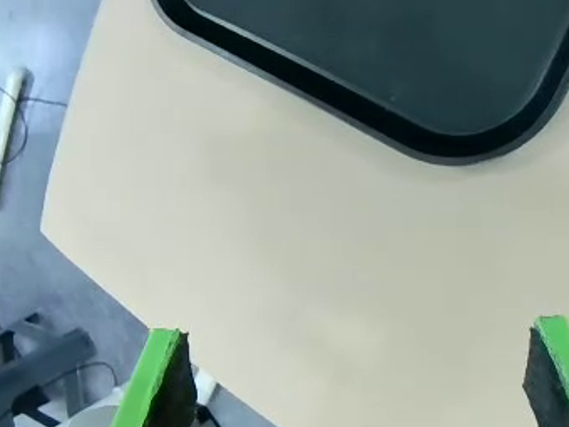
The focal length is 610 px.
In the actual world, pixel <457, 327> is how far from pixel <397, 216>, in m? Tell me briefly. Pixel <457, 327> and pixel <397, 216> are 0.068 metres apart.
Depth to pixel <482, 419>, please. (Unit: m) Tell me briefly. Looking through the camera, pixel <482, 419> is about 0.314 metres away.
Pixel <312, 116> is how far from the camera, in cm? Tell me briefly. The camera is separated from pixel <312, 116> by 33.2 centimetres.
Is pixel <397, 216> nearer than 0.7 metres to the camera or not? Yep.
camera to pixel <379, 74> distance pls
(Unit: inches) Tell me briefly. Pixel <379, 74> has a depth from the camera of 12.1 inches.
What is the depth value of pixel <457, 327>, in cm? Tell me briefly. Measured from the camera, pixel <457, 327> is 31.2 centimetres away.
